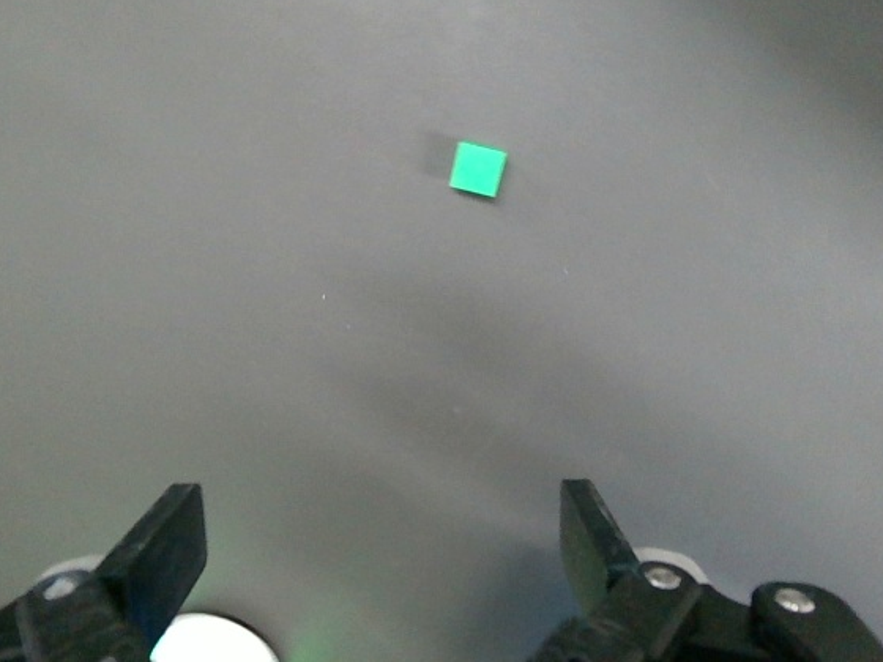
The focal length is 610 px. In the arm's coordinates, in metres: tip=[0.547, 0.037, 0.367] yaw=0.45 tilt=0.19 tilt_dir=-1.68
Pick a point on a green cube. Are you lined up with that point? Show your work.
Green cube: at (478, 171)
Spot straight below the gripper: (454, 257)
Error right in the image ≈ 0.021 m
Error up in the image ≈ 0.074 m
Image right, in the arm's axes = (cos(yaw), sin(yaw)) = (cos(0.45), sin(0.45)) = (0.900, 0.435)
Image up, in the arm's axes = (-sin(yaw), cos(yaw)) = (-0.435, 0.900)
Move = error right × image right + error up × image up = 0.021 × (0.900, 0.435) + 0.074 × (-0.435, 0.900) = (-0.013, 0.076) m
New position = tip + move = (0.547, 0.037) + (-0.013, 0.076) = (0.534, 0.113) m
Distance to move = √((-0.013)² + 0.076²) = 0.077 m
Lined up (within 0.02 m)? 0.077 ≥ 0.02, so no
